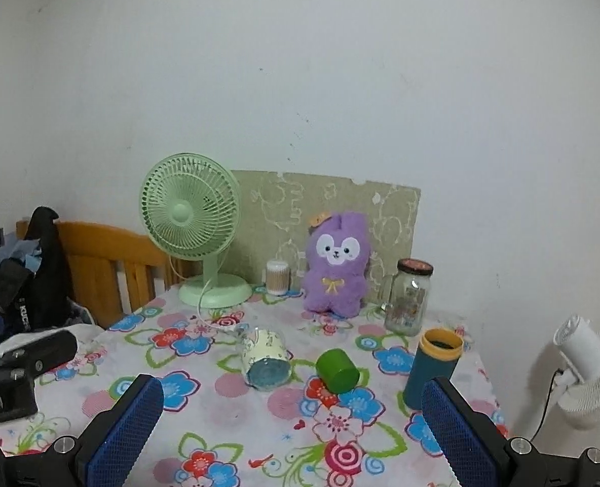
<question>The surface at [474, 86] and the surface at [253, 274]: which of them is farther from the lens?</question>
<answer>surface at [253, 274]</answer>
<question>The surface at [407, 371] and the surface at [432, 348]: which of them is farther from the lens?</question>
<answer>surface at [407, 371]</answer>
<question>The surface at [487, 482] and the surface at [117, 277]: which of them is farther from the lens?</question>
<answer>surface at [117, 277]</answer>
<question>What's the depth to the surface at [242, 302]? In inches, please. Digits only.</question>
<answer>26.7</answer>
